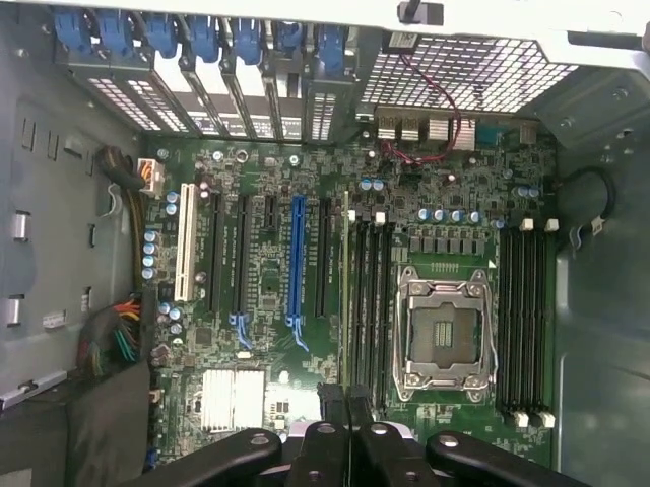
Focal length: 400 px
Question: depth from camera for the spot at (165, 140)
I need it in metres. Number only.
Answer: 0.30

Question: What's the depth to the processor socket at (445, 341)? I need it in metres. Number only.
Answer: 0.31

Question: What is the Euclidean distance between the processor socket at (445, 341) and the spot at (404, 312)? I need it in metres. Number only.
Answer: 0.04

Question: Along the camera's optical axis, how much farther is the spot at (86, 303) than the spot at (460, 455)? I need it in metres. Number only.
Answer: 0.15

